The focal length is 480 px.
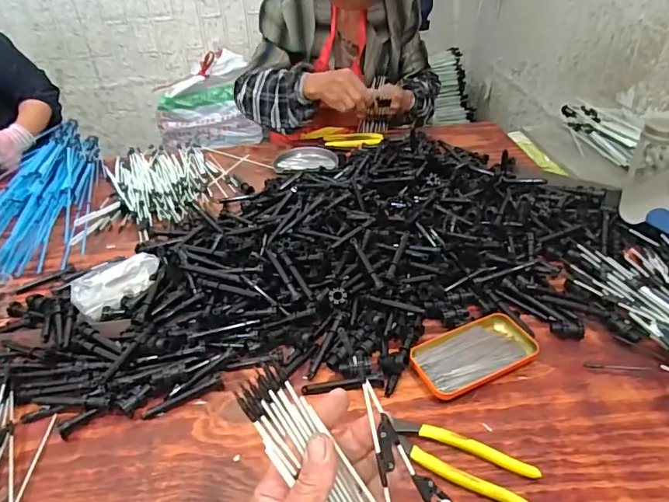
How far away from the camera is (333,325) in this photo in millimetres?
608

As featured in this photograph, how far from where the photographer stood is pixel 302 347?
0.61 metres

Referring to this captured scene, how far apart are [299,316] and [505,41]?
4.322 feet

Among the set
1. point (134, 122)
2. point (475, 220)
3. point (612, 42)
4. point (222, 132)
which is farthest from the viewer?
point (134, 122)

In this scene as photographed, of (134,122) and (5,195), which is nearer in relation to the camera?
(5,195)

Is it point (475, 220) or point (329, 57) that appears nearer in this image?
point (475, 220)

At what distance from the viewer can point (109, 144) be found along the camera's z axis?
175.8 cm

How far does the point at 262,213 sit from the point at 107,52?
118.8 cm

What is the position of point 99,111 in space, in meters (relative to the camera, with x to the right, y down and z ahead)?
(-0.827, -0.492, 1.690)

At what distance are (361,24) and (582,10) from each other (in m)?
0.52

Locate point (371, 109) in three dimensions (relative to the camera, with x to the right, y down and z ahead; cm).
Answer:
(8.5, -32.2, 108.9)

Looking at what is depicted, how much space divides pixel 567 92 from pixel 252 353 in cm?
108.2

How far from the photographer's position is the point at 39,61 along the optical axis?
1569mm

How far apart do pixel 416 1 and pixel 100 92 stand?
111.7 centimetres

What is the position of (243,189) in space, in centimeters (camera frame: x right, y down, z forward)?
(-17.7, -11.9, 93.3)

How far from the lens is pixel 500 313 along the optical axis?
2.022 feet

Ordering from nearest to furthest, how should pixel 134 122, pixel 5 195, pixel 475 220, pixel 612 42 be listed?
pixel 475 220, pixel 5 195, pixel 612 42, pixel 134 122

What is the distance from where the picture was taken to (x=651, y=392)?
536mm

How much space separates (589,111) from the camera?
3.460ft

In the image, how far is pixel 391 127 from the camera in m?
1.18

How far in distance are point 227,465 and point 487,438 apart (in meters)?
0.27

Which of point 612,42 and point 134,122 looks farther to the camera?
point 134,122

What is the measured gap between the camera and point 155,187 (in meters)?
0.91
